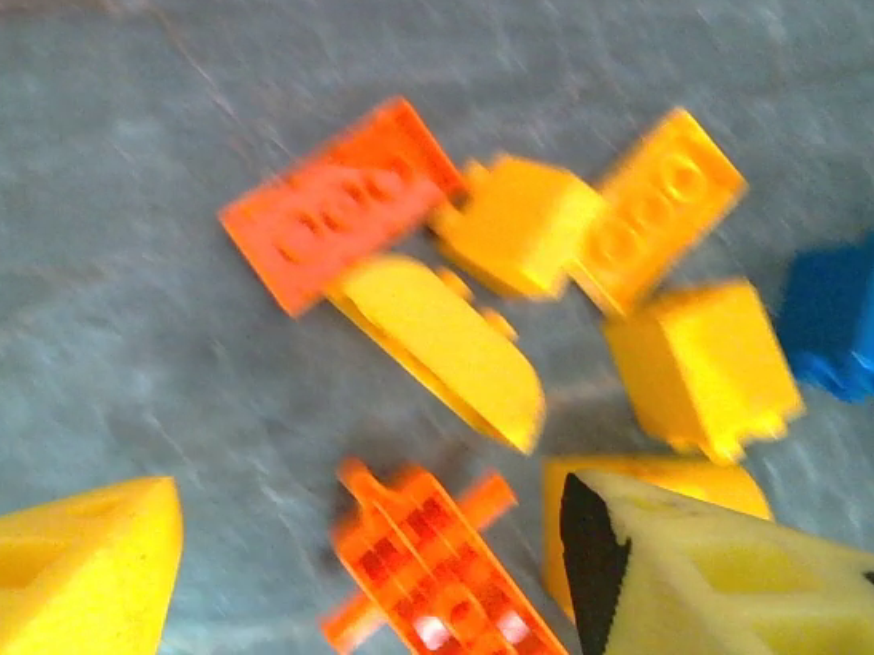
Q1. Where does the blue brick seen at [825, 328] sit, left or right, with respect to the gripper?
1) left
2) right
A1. 2

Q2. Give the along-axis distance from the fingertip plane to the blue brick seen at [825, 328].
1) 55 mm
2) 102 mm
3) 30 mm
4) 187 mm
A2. 2

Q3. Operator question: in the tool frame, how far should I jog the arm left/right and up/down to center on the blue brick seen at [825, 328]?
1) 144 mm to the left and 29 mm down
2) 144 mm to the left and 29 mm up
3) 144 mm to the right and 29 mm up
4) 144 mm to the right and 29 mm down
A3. 4

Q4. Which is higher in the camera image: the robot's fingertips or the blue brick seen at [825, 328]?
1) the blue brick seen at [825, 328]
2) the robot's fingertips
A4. 1

